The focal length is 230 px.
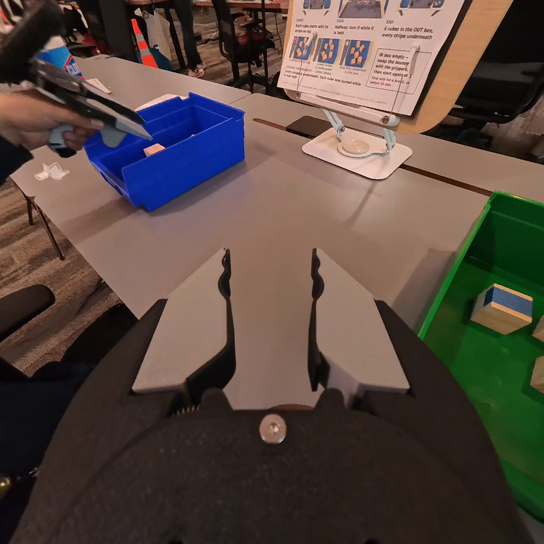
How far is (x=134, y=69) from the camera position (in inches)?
43.73

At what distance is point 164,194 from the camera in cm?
46.6

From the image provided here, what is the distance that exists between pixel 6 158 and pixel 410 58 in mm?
621

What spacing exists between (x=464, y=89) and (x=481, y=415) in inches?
79.71

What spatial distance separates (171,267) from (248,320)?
6.59 inches

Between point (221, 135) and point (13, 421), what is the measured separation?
546 mm

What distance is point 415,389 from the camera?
0.202ft

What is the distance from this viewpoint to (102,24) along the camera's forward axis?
2.589m

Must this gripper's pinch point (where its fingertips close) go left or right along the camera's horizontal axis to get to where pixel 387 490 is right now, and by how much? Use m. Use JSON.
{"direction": "right", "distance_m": 0.021}

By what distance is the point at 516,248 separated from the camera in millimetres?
312

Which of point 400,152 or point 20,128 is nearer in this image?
point 20,128

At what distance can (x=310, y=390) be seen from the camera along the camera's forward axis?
26.5 cm

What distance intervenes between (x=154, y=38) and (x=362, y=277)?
466.0 centimetres

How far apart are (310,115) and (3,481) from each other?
0.914 m

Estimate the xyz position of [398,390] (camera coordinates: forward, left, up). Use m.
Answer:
(0.061, -0.034, -0.032)

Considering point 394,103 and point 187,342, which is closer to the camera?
point 187,342

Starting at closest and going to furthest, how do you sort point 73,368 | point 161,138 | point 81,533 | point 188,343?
point 81,533 < point 188,343 < point 73,368 < point 161,138

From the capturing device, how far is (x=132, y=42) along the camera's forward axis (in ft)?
5.441

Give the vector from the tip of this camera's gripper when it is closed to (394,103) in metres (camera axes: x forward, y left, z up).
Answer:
(0.214, -0.197, 0.256)

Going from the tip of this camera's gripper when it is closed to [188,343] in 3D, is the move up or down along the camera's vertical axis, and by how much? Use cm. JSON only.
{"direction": "down", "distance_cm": 3.7}

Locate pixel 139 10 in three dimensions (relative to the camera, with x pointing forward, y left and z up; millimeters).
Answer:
(3169, 1843, 3626)

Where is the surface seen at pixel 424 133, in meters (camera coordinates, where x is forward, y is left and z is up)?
(2.029, -1.351, 1.233)

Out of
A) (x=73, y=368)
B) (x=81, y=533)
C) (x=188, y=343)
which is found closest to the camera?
(x=81, y=533)

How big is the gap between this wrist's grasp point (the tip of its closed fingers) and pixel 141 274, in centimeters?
31.2

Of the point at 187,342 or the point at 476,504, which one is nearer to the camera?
the point at 476,504

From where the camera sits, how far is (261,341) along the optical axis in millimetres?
301

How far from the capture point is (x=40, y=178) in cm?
57.2
